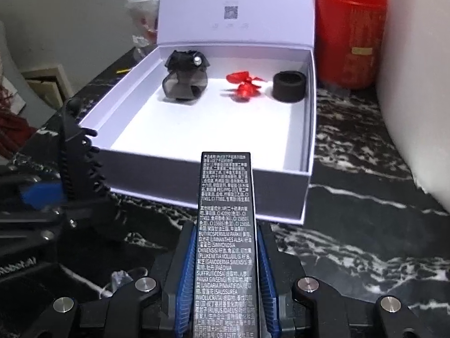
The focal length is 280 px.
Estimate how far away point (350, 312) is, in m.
0.07
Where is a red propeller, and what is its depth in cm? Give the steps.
Location: (246, 89)
Edges: (241, 71), (253, 96)
Apparent size = √((253 − 241)² + (96 − 71)²) = 28 px
Actual size ≈ 3.5 cm
Depth = focal length × actual size ÷ apparent size = 280 × 3.5 ÷ 28 = 35.0 cm
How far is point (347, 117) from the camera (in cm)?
31.3
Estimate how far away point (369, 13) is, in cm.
26.9
